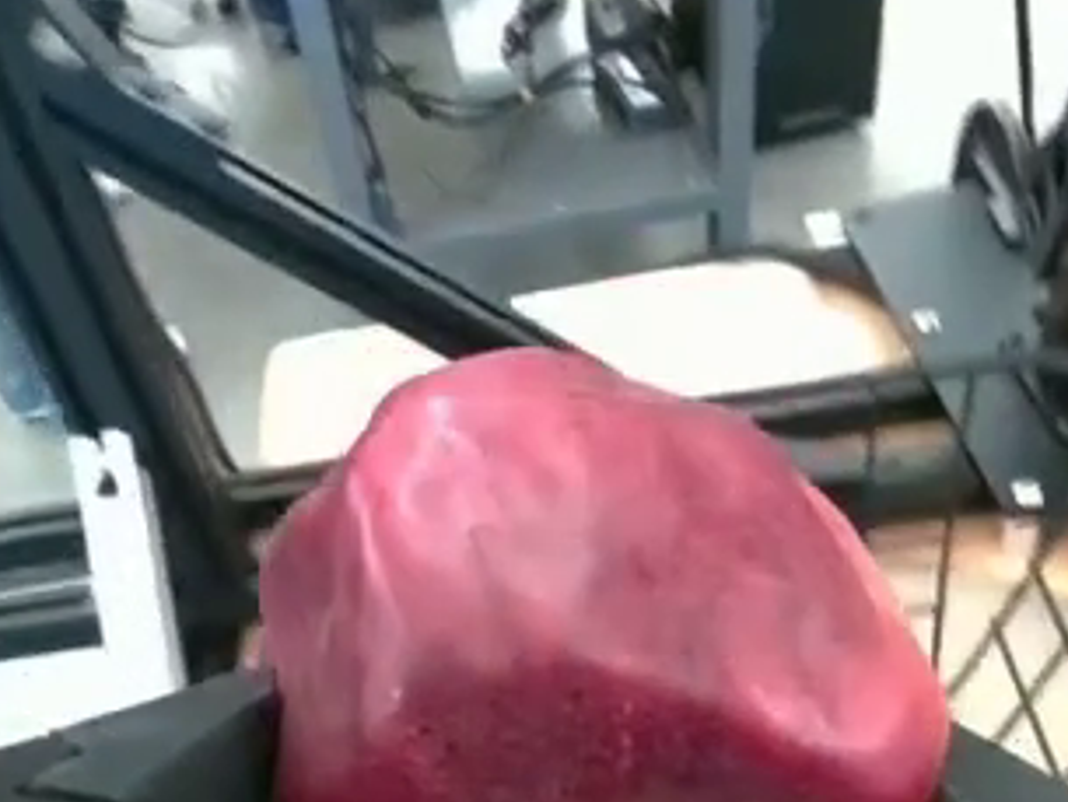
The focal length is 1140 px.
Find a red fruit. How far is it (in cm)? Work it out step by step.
Pixel: (593, 751)
Edge pixels: (281, 740), (947, 740)
Apparent size = 947 − 281 = 666 px
True size ≈ 4.8 cm
Distance from the camera = focal length × true size ÷ apparent size = 1140 × 4.8 ÷ 666 = 8.2 cm
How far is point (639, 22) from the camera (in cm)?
186.7
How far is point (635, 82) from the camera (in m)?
1.767
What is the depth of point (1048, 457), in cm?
41.3
